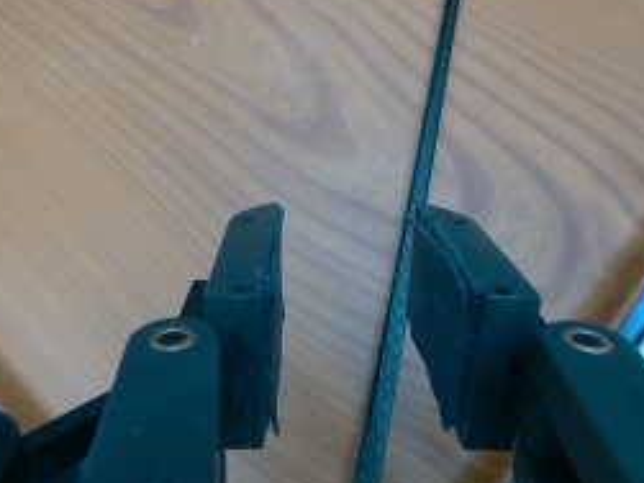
> From the camera, how far is the black chopstick at pixel 424,168?
6.8 in.
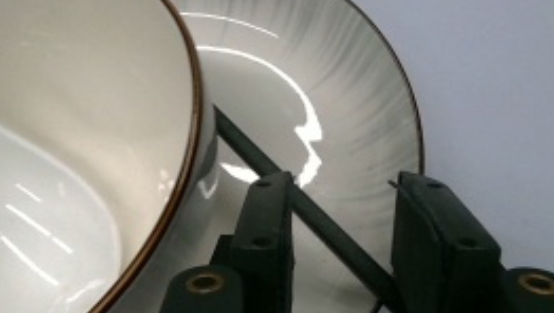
> From the camera, how far is the plate at pixel 330,96?
6.5 in.
